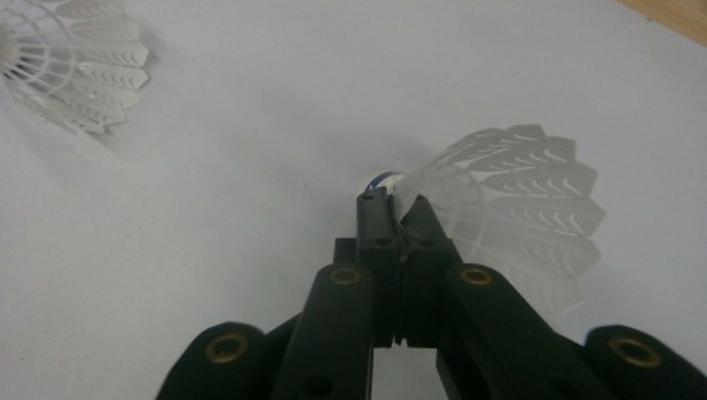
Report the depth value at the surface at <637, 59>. roughly 221 mm
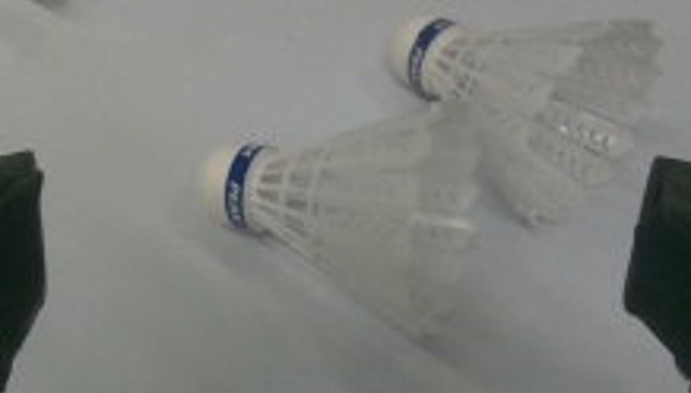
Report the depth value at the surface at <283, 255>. roughly 212 mm
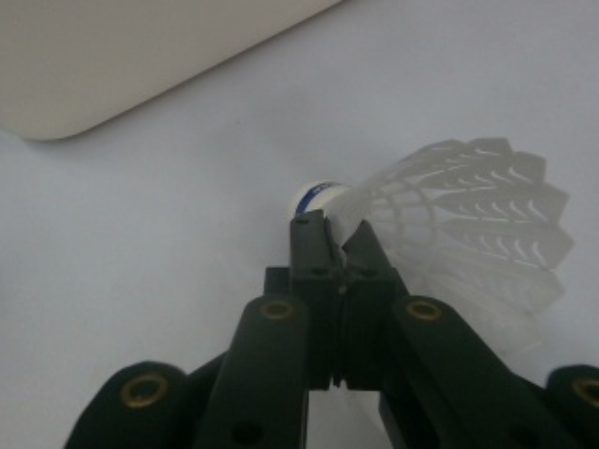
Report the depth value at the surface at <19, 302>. roughly 150 mm
